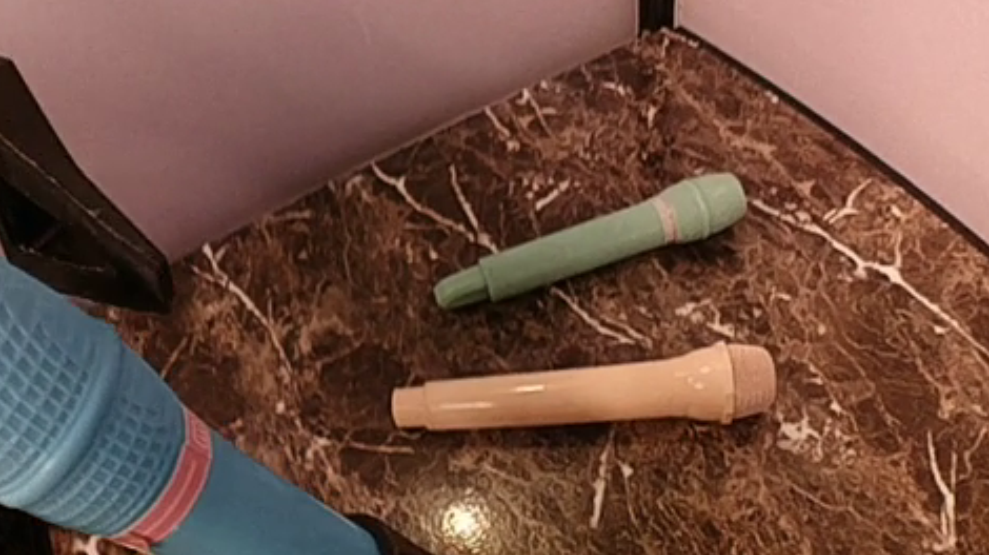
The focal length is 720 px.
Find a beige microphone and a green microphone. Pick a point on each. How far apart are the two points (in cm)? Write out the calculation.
Beige microphone: at (724, 381), depth ≈ 38.5 cm
Green microphone: at (701, 204), depth ≈ 48.2 cm
Gap in the image plane ≈ 11.1 cm
Depth gap = 48.2 − 38.5 = 9.7 cm
Straight-line distance = √(gap in the image plane² + depth gap²) = √(11.1² + 9.7²) = 14.7 cm
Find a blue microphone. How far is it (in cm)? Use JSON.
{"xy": [24, 392], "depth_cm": 11.5}
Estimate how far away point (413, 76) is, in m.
0.65
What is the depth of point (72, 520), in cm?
12.6
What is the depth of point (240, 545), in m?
0.15
